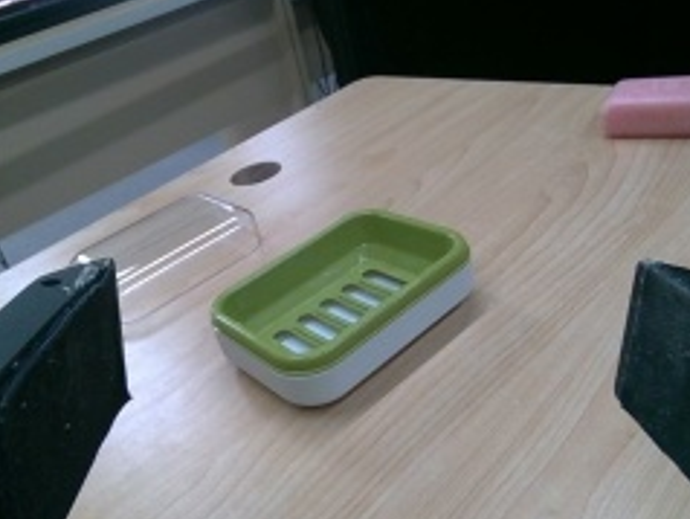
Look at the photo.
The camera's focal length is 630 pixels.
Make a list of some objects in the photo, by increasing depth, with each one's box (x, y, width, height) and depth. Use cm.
- green soap dish: [212, 209, 261, 197], 35.8 cm
- clear plastic lid: [75, 194, 186, 128], 47.9 cm

